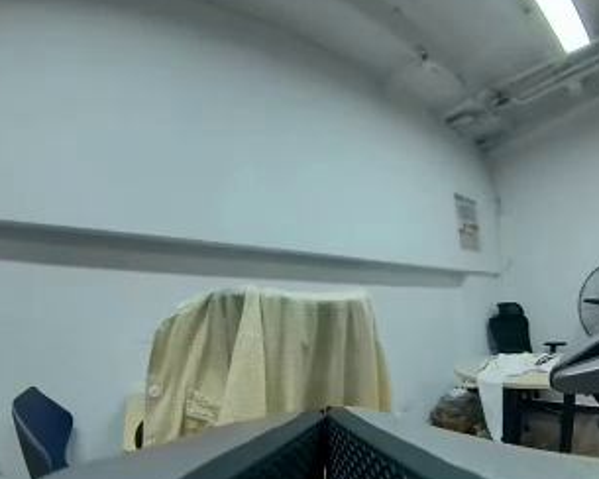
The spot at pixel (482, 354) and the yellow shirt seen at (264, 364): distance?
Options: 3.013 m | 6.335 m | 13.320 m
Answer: 3.013 m
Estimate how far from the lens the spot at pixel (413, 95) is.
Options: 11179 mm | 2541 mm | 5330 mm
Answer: 2541 mm
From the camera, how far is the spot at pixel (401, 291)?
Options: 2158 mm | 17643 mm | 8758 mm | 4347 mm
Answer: 2158 mm
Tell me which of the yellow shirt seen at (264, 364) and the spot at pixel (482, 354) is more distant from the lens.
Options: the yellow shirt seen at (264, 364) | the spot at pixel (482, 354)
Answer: the spot at pixel (482, 354)
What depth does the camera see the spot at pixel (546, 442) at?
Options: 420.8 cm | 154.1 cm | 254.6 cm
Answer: 154.1 cm
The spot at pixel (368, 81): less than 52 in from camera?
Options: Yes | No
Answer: No
